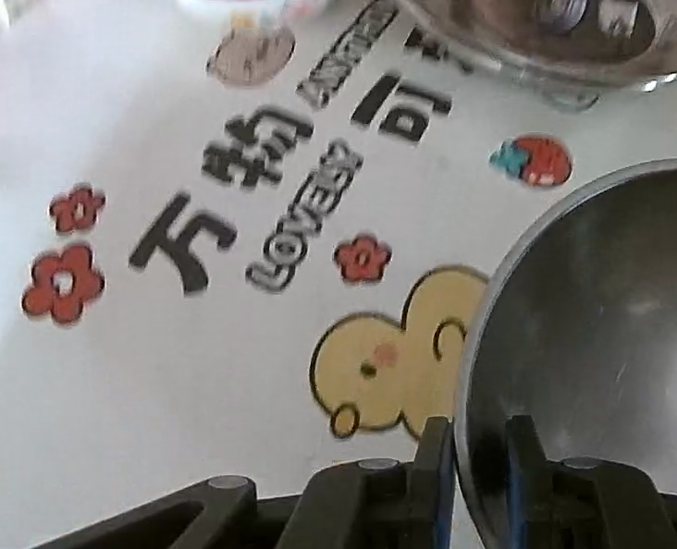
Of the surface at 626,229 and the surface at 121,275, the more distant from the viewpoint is the surface at 121,275.
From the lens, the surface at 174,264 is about 240 millimetres away.
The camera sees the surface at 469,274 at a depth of 237 millimetres.
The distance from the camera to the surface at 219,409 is 214 millimetres.
